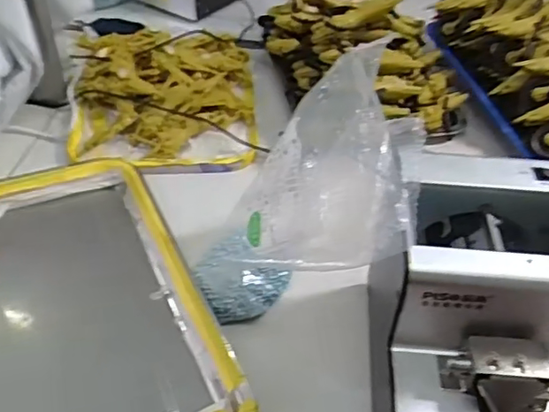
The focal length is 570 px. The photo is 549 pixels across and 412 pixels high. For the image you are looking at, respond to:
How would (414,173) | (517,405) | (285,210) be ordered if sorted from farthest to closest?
(285,210) → (414,173) → (517,405)

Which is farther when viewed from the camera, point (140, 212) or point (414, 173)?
point (140, 212)

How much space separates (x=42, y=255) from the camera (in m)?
0.51

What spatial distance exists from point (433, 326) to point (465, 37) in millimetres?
475

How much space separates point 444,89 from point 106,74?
1.252 feet

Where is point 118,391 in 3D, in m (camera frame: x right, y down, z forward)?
(-0.114, 0.137, 0.417)

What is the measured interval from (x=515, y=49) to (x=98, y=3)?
1.879 feet

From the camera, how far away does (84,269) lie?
0.51 m

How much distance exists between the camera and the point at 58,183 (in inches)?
22.45

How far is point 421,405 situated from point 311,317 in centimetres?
15.4

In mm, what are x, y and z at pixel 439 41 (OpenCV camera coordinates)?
(215, -213, 759)

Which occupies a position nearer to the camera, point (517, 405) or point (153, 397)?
point (517, 405)

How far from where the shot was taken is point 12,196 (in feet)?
1.82

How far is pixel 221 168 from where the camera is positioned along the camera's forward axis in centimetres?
60.8

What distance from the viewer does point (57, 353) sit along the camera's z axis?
0.44m

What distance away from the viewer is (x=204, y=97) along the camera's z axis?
2.180 ft

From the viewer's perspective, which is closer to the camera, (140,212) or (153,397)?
(153,397)

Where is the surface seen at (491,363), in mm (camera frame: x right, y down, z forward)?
(124, 90, 318)

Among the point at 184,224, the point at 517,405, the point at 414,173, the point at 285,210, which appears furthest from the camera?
the point at 184,224

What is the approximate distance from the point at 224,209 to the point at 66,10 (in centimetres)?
32.9

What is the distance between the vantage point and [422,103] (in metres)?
0.64

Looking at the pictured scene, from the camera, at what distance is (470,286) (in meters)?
0.32

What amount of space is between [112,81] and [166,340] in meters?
0.34
